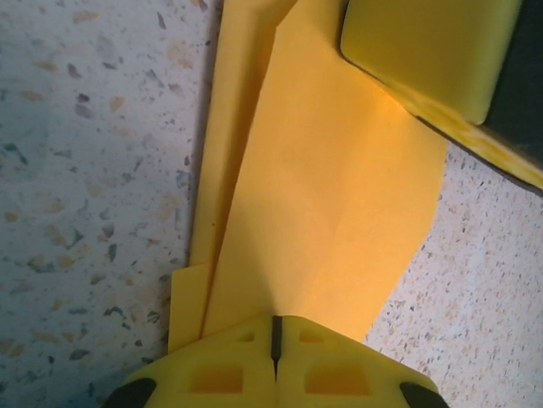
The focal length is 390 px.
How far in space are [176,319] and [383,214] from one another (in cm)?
6.9

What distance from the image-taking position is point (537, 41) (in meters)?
0.061

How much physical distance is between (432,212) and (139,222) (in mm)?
103

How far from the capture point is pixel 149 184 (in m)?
0.070

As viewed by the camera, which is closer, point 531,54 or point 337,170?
point 531,54

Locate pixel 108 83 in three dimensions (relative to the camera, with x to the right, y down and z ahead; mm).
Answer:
(-27, -20, 62)

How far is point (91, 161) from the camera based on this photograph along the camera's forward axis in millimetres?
63

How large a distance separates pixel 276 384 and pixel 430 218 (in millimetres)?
94

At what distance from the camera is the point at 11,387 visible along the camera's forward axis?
6.2 centimetres

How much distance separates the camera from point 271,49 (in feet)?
0.262

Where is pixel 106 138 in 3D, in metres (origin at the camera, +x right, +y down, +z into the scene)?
(-0.027, -0.011, 0.064)

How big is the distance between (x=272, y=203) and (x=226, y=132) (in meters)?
0.020

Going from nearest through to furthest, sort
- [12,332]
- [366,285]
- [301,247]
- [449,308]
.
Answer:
[12,332] < [301,247] < [366,285] < [449,308]

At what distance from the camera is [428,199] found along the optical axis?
132 mm

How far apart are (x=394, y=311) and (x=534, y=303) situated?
0.522ft

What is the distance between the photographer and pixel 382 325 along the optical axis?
12.9 centimetres

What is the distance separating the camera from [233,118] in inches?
3.05

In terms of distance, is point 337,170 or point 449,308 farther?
point 449,308

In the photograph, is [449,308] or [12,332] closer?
[12,332]

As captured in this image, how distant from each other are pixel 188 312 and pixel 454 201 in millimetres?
112

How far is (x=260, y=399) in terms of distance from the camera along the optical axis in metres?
0.058

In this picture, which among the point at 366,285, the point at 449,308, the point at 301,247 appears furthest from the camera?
the point at 449,308

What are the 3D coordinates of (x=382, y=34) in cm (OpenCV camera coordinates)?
(2.3, -3.5, 8.0)
